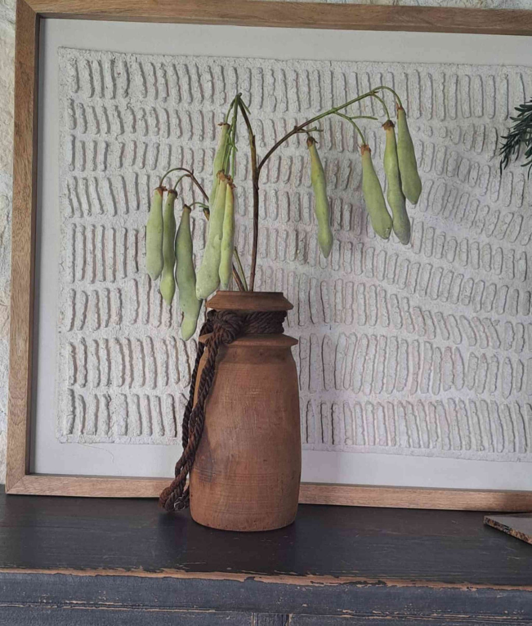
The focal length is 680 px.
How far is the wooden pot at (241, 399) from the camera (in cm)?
67.0
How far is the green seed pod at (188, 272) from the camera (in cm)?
71.2
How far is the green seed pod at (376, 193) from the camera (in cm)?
69.4
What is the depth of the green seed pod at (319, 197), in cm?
71.1
